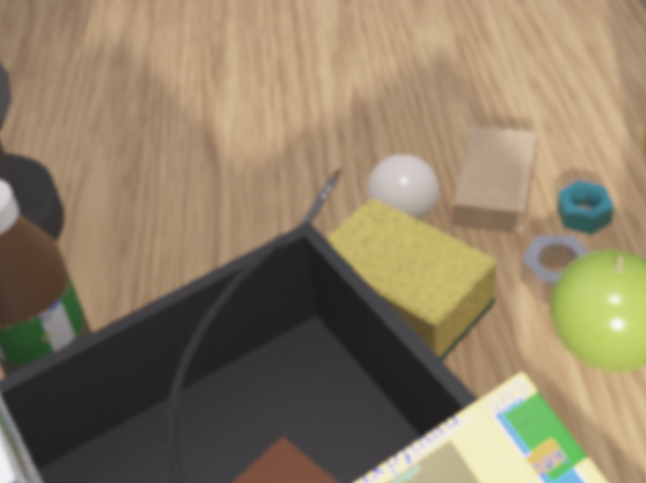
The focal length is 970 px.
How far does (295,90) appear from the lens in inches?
31.25

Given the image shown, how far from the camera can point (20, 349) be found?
0.53m

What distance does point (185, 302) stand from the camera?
0.55 m

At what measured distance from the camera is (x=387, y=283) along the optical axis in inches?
22.96

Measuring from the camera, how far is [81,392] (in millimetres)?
542

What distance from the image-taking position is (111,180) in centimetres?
73.6

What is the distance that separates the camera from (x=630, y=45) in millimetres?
792
